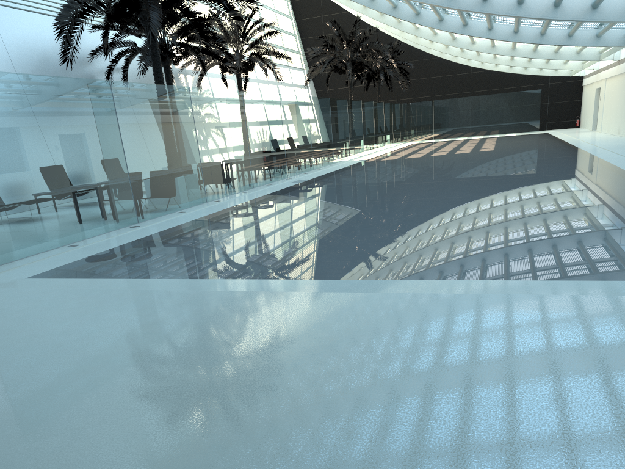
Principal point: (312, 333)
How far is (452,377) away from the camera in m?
3.22

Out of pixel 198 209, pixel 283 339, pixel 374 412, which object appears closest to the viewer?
pixel 374 412

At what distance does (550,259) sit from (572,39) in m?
18.6

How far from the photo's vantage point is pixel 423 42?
31.8 metres

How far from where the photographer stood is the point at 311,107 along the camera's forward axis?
66.5 ft

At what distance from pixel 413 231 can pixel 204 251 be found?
305 centimetres

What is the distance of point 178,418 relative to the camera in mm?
3036

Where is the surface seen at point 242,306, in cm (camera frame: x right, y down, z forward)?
(-65, -25, 492)

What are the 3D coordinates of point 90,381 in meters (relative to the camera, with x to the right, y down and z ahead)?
(-1.52, 0.33, 3.63)

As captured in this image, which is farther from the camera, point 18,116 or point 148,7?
point 148,7

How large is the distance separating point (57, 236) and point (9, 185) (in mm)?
1109

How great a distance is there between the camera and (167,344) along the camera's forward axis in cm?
416

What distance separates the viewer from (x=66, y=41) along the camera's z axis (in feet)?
40.6

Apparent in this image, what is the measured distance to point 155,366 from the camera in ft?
12.4

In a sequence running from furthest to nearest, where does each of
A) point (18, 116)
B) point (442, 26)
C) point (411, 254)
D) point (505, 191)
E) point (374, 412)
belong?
point (442, 26)
point (505, 191)
point (18, 116)
point (411, 254)
point (374, 412)

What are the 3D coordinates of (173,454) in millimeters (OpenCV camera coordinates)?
(-703, 610, 2696)

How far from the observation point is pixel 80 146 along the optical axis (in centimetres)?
926

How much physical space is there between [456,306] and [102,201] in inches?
305

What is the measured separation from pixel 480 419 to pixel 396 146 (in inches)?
1340

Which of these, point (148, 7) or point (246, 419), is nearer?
point (246, 419)

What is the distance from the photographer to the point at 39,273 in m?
7.29

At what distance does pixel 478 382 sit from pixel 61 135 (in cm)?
850

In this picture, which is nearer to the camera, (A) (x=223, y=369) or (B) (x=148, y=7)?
(A) (x=223, y=369)
